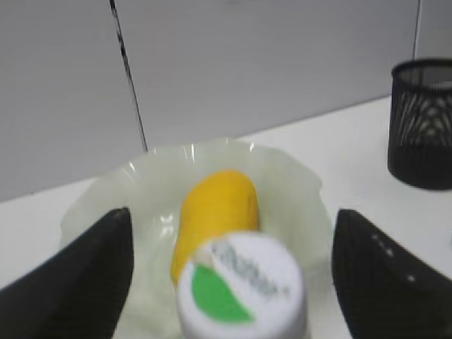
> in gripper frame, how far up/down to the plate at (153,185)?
down 10.7 cm
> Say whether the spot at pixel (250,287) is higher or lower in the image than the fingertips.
lower
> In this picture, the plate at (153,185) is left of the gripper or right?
left
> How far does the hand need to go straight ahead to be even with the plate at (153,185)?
23.3 cm
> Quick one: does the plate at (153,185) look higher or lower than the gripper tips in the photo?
higher
